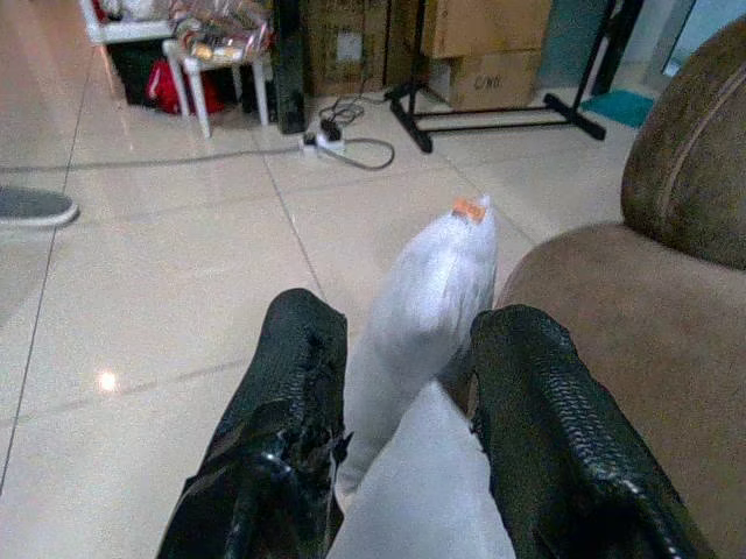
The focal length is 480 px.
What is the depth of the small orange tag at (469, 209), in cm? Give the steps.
Real size ≈ 4.0 cm
Endpoints: (455, 205), (484, 215)
Apparent size = √((484 − 455)² + (215 − 205)²) = 31 px
Distance from the camera = focal length × real size / apparent size = 480 × 4.0 / 31 = 61.9 cm
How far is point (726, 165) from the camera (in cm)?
48.2
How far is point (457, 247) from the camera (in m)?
0.534
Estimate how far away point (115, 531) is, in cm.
64.9
